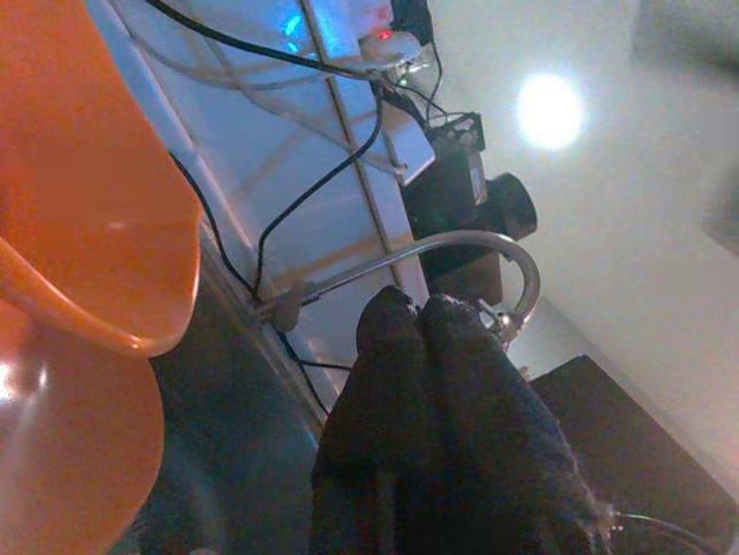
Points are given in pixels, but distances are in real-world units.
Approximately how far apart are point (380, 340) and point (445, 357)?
11mm

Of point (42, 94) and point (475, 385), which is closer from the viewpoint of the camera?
point (475, 385)

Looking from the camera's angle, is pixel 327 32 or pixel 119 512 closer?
pixel 119 512

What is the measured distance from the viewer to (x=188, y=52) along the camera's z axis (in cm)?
43.6

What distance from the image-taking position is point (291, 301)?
55.5 centimetres

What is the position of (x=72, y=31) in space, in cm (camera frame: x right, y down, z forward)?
(-13.3, -11.2, 20.1)

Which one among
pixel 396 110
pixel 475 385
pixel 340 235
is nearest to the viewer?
pixel 475 385

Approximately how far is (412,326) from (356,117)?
47.1cm

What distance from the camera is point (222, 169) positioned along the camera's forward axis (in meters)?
0.517

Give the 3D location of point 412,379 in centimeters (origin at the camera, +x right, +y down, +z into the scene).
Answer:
(0.5, 1.3, 6.5)

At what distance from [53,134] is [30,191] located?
0.089 ft

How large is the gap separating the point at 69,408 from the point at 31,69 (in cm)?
14.4

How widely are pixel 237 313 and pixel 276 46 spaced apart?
0.290m

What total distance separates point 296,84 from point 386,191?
162 millimetres

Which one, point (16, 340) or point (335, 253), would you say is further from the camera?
point (335, 253)

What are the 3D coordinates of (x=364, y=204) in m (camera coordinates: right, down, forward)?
(-0.013, -0.102, 0.594)

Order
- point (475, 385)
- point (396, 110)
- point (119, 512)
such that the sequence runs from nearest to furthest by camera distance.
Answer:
point (475, 385) < point (119, 512) < point (396, 110)

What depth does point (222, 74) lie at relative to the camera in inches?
17.95

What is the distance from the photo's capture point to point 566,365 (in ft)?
2.456

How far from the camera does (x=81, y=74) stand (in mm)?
207

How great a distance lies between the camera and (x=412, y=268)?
65.2 centimetres

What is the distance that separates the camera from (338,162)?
1.806ft

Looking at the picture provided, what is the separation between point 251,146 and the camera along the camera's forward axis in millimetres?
509
